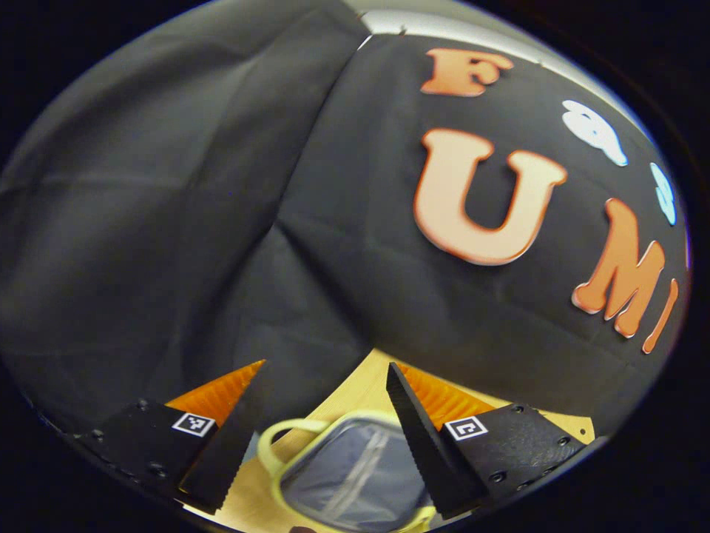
camera range to the point at column 511, row 363: 51 centimeters
the point at column 263, row 190 z-depth: 57 centimeters
the point at column 355, row 213 camera distance: 59 centimeters
distance from camera to the point at column 464, row 244: 50 centimeters
